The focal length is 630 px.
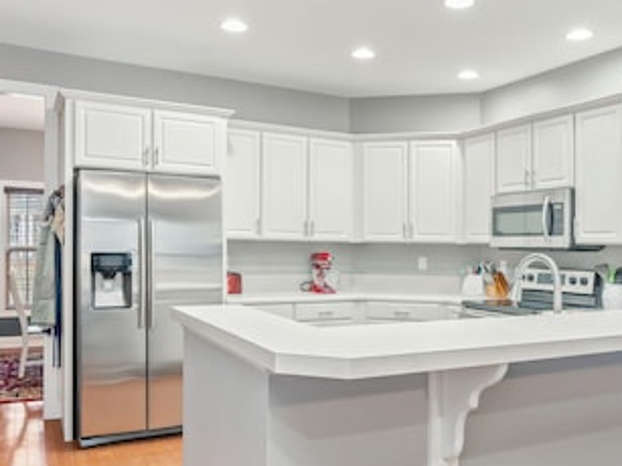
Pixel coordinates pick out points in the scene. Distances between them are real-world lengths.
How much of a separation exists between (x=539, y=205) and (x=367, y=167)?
1.61 metres

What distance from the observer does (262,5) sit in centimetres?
364

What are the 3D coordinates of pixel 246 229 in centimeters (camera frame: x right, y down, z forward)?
(-50, -2, 504)

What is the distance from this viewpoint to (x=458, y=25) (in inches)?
152

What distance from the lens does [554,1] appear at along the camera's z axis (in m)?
3.42

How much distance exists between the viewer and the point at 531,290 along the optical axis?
467 centimetres

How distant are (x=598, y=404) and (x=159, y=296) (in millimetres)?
3070

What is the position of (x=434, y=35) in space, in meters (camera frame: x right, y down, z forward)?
(0.81, -1.27, 4.05)

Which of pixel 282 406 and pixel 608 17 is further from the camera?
pixel 608 17

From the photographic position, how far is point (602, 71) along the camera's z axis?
4305 millimetres

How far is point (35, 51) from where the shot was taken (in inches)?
180

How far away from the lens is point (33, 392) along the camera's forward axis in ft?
18.4

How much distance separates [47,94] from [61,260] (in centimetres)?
119

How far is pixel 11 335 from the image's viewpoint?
25.9ft

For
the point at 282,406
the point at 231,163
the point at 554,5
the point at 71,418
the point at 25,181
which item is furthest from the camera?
the point at 25,181

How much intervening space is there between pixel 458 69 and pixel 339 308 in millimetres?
2125

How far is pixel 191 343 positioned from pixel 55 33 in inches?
118

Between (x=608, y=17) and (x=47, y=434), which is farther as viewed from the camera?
(x=47, y=434)

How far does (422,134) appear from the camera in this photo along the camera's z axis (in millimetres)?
5310

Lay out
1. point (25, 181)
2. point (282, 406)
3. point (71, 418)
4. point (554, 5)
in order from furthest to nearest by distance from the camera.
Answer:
point (25, 181) > point (71, 418) > point (554, 5) > point (282, 406)

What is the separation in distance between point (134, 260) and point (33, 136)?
462cm

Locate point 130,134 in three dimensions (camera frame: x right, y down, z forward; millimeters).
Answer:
(-1183, -648, 4301)

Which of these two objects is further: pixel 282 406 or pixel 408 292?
pixel 408 292
